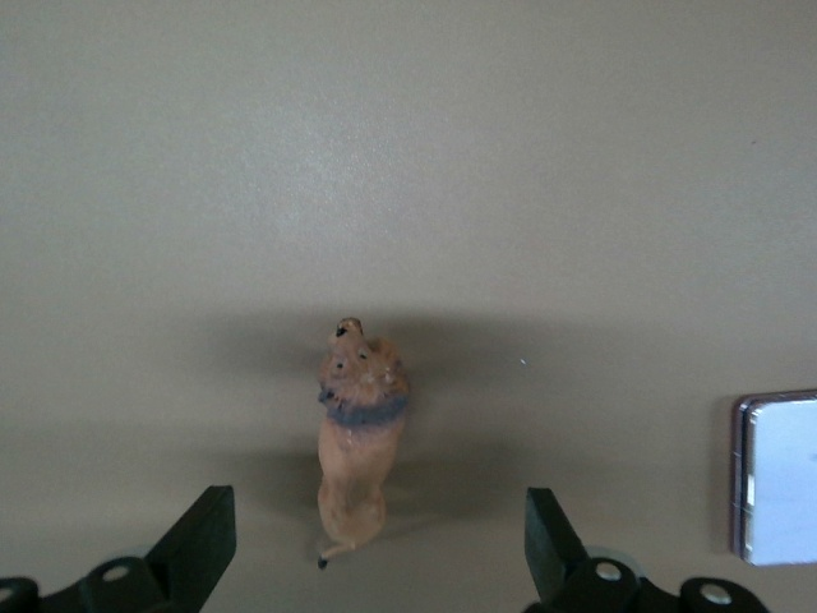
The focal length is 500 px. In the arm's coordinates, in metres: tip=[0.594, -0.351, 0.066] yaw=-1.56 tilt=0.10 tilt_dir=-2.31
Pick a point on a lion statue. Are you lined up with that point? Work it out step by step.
Lion statue: pixel (363, 441)
Spot straight below the gripper: (380, 463)
Offset right in the picture ≈ -0.006 m
Offset up in the picture ≈ 0.012 m
Picture right, in the arm's axes = (cos(yaw), sin(yaw)) = (cos(-1.56), sin(-1.56)) = (0.011, -1.000)
Picture up, in the arm's axes = (-sin(yaw), cos(yaw)) = (1.000, 0.011)
Move = offset right × picture right + offset up × picture up = -0.006 × (0.011, -1.000) + 0.012 × (1.000, 0.011) = (0.012, 0.006) m
Target = tip + move = (0.594, -0.351) + (0.012, 0.006) = (0.606, -0.345) m
Length of the move = √(0.012² + 0.006²) = 0.013 m
Lined up (within 0.02 m)? 0.013 < 0.02, so yes
